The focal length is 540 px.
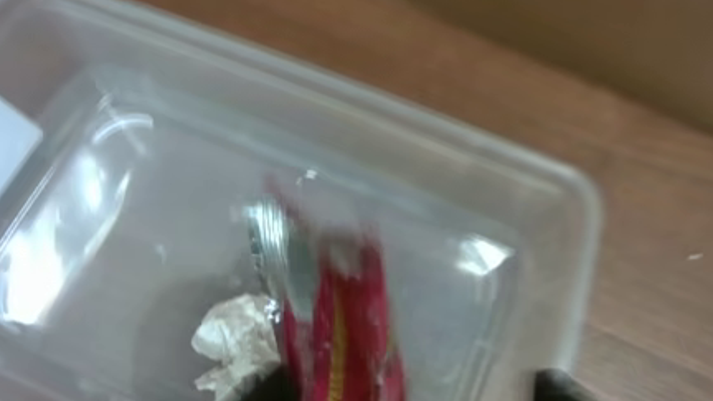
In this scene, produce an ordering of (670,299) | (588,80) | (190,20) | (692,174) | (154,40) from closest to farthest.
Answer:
(154,40) → (670,299) → (692,174) → (588,80) → (190,20)

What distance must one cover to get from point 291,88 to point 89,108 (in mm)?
169

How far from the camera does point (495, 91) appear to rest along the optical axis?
1.220 ft

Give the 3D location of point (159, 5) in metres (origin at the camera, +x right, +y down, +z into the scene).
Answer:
(-0.144, -0.144, 0.412)

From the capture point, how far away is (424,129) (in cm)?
25.5

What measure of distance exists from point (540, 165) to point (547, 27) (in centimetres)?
15.2

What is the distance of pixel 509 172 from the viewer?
25.5 centimetres

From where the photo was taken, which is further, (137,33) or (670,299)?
(670,299)

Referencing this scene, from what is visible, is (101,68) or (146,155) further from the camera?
(146,155)

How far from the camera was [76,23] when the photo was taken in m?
0.294

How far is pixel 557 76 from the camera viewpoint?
373mm

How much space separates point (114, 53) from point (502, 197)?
8.87 inches

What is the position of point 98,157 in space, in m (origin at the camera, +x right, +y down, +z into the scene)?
(-0.165, -0.028, 0.365)

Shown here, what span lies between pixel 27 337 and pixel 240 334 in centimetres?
12.3

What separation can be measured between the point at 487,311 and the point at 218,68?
20.1cm

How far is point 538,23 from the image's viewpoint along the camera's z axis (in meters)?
0.348

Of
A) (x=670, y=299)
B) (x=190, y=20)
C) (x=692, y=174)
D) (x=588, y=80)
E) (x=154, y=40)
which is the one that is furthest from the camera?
(x=190, y=20)

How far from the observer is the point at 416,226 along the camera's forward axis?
13.27 inches

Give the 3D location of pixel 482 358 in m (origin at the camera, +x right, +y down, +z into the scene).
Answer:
(0.074, 0.092, 0.306)

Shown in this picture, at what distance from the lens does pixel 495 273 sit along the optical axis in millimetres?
324

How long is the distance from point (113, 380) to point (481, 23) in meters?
0.327

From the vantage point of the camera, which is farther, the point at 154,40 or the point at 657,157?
the point at 657,157

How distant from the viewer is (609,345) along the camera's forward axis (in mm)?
307
